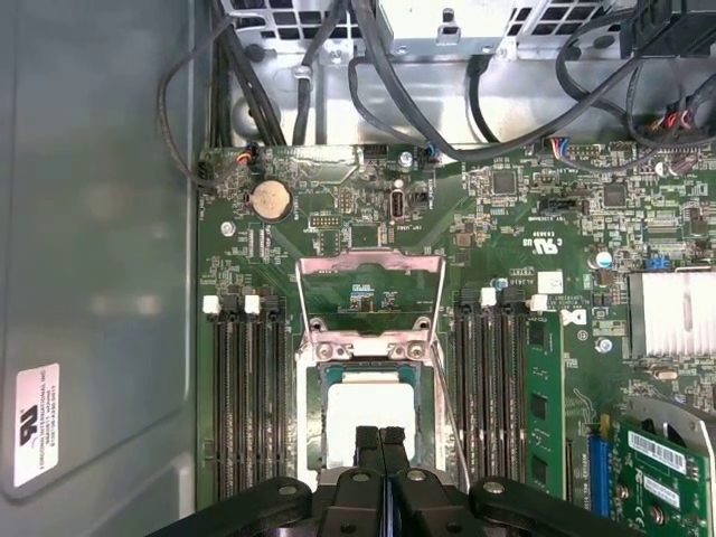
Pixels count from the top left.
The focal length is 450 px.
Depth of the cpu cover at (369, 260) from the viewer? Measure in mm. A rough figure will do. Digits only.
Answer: 227
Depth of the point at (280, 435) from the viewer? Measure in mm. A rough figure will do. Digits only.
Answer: 227
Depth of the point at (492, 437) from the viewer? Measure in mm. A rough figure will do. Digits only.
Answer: 224
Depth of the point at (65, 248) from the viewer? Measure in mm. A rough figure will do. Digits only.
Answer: 133
